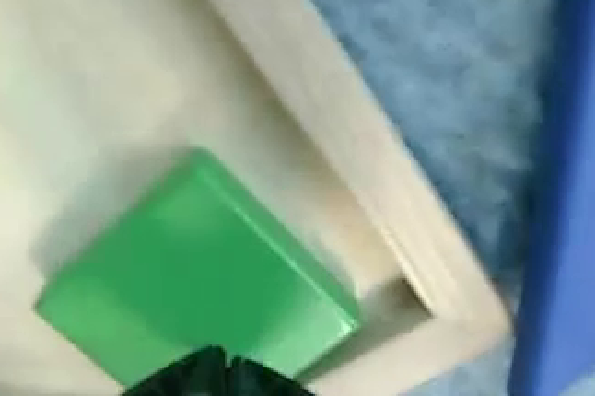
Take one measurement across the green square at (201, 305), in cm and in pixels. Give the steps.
True size ≈ 3.6 cm
Opposite edges: (123, 384), (282, 225)
Size in pixels = √((282 - 123)² + (384 - 225)²) = 225 px
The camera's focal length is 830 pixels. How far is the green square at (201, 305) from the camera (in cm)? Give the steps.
Depth = focal length · true size / size in pixels = 830 · 3.6 / 225 = 13.3 cm
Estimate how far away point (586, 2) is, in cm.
10.6
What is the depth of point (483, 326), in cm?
12.6
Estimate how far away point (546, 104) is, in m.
0.118
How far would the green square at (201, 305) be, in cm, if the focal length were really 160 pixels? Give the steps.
Depth = focal length · true size / size in pixels = 160 · 3.6 / 225 = 2.6 cm
